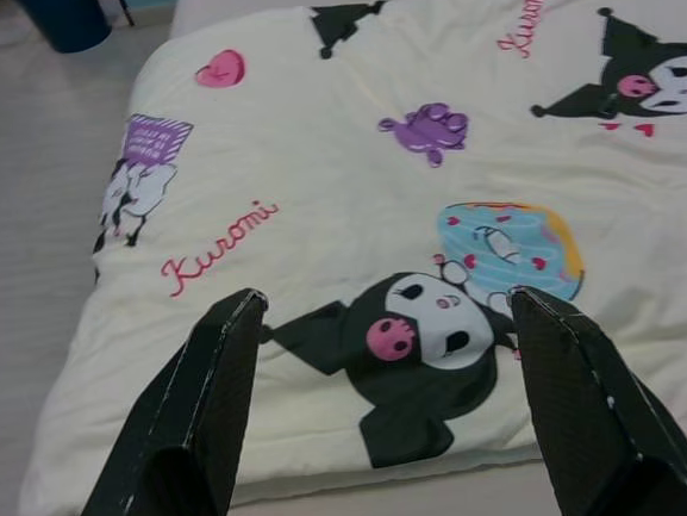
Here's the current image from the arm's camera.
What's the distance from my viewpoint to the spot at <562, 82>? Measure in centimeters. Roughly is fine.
The depth is 57cm.
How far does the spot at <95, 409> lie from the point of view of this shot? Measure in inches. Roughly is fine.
Looks like 16in.
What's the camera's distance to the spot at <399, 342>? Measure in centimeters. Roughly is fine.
40cm, roughly.
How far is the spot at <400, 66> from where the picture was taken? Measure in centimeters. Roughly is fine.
62cm.
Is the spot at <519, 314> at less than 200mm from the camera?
Yes.
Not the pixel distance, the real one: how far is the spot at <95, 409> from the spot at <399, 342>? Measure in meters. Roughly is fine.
That's roughly 0.26m.
